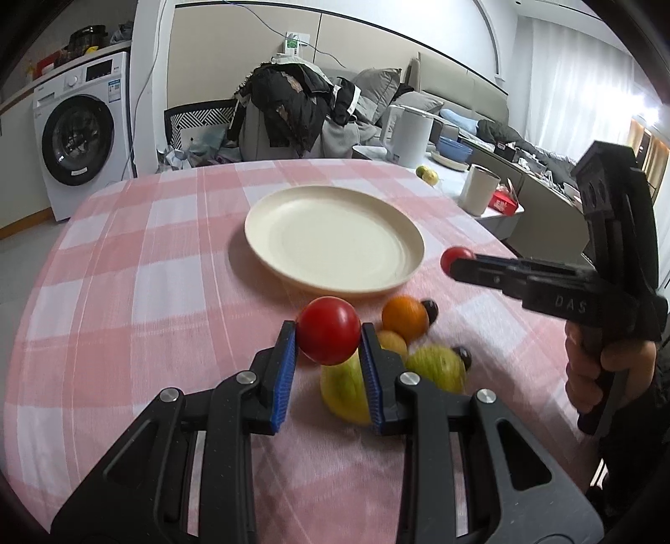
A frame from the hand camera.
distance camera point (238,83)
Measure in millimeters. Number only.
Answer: 1447
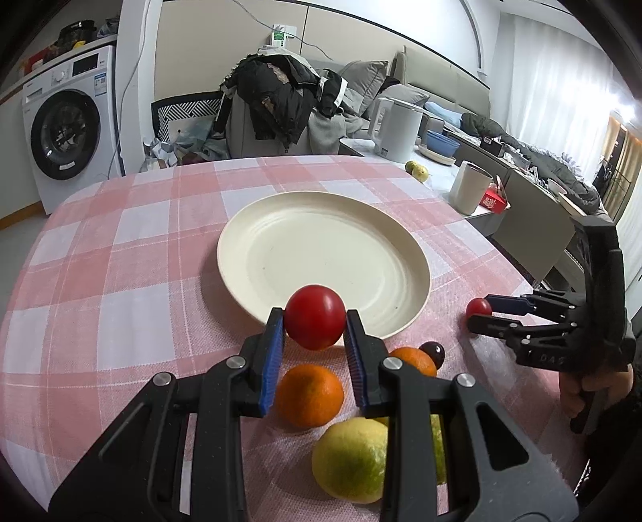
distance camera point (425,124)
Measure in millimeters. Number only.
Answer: 1485
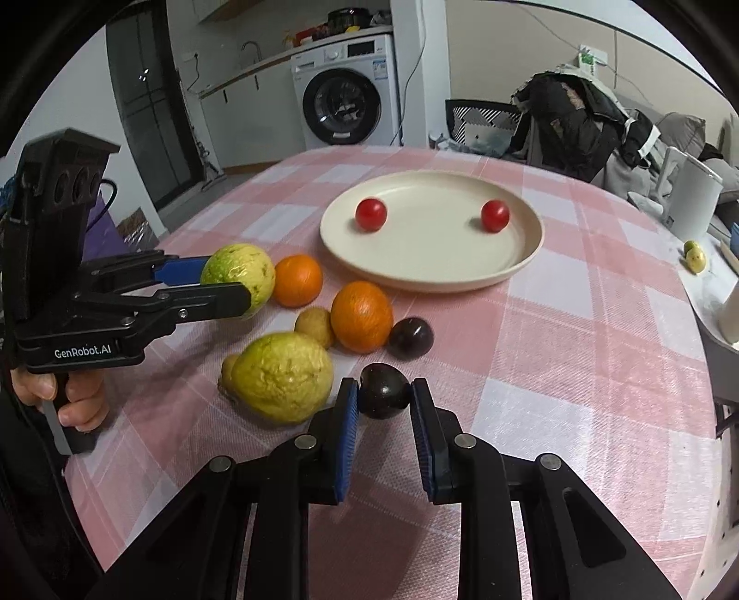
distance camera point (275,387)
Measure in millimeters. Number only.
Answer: 116
